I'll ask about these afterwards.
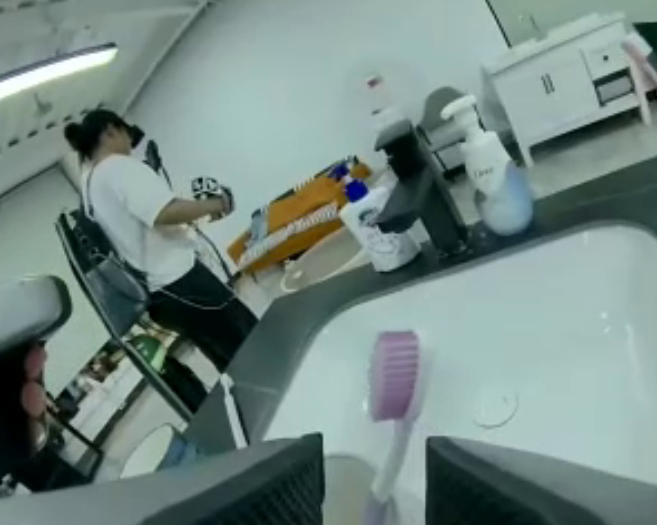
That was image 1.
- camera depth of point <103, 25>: 2.39 m
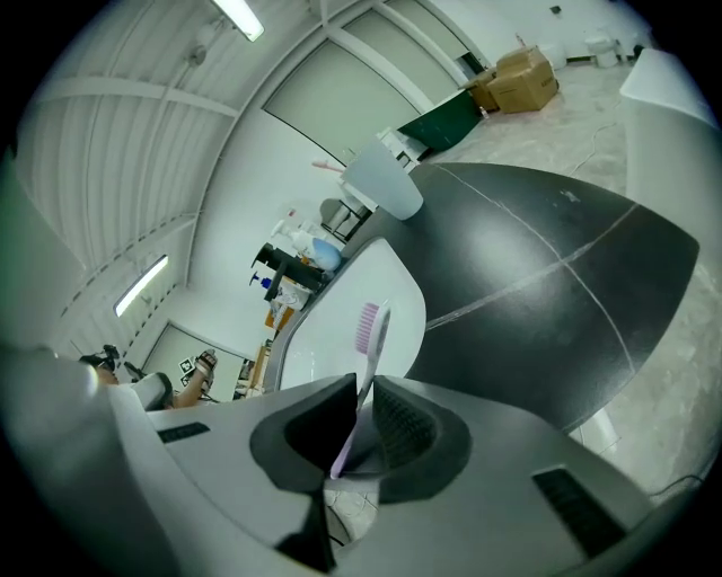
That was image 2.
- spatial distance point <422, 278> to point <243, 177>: 3.51 m
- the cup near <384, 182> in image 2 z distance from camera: 0.21 m
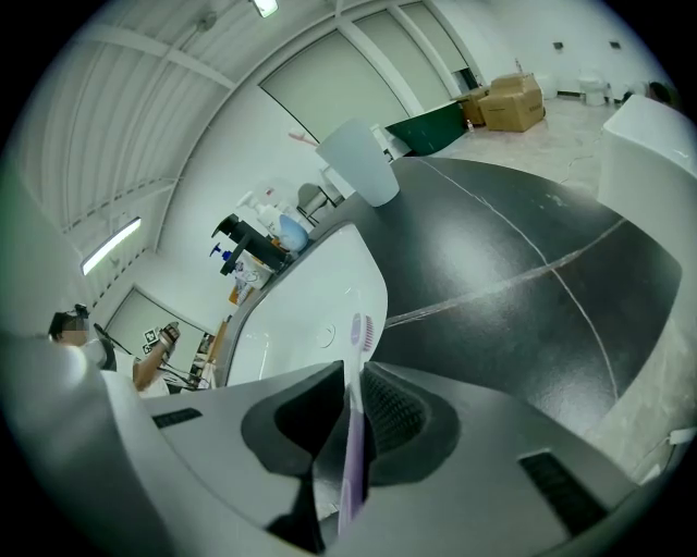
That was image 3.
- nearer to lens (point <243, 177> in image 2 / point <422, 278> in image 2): point <422, 278> in image 2
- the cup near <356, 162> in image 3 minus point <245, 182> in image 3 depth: -2.13 m
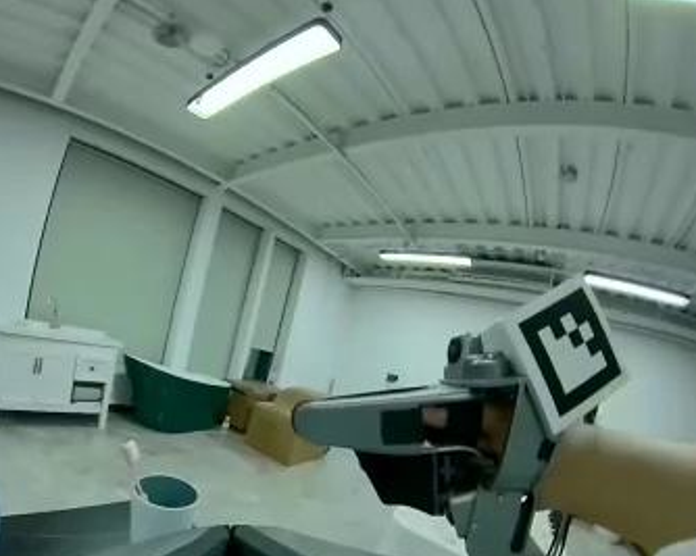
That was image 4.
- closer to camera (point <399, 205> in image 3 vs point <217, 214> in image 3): point <399, 205> in image 3
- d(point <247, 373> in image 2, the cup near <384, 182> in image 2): 4.38 m
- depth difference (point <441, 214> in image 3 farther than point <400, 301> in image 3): 0.02 m
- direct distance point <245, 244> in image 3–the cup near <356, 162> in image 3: 0.28 m
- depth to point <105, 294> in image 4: 2.51 m
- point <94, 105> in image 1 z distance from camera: 3.62 m
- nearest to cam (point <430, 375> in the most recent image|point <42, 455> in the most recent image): point <42, 455> in the most recent image
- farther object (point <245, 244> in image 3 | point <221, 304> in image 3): point <221, 304> in image 3
